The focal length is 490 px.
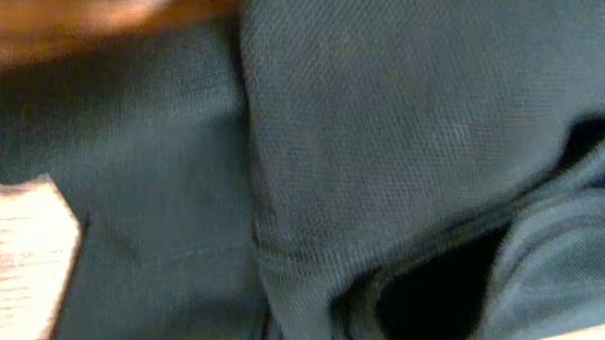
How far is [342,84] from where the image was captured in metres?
0.08

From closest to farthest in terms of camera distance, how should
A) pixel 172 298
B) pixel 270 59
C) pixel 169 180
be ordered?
pixel 270 59 → pixel 169 180 → pixel 172 298

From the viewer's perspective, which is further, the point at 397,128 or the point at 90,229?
the point at 90,229

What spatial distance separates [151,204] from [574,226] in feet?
0.34

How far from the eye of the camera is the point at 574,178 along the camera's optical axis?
0.10 metres

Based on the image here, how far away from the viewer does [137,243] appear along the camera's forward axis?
0.14m

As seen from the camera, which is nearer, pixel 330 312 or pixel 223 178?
pixel 330 312

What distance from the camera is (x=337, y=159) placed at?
0.265 ft

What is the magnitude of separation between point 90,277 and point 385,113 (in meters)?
0.11

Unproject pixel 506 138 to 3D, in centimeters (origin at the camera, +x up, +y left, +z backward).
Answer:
(0.5, -3.4, -8.2)

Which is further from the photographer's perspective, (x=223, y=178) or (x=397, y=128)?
(x=223, y=178)

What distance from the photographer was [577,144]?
97 millimetres

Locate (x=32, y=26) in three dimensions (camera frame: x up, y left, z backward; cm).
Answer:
(3.1, 5.9, -10.5)

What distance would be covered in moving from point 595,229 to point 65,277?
13.9 centimetres

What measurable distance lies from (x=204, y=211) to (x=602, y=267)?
102 millimetres

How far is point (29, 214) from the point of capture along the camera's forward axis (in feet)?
0.41

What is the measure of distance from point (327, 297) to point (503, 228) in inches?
1.47

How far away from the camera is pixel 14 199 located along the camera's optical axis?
0.12 metres

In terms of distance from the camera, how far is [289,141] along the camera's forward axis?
0.262 ft

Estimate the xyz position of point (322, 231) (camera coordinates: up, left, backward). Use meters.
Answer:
(-0.011, -0.003, -0.085)

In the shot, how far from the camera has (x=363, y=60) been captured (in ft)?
0.25

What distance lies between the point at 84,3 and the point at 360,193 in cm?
7.4

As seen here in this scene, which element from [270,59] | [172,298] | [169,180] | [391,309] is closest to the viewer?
[270,59]
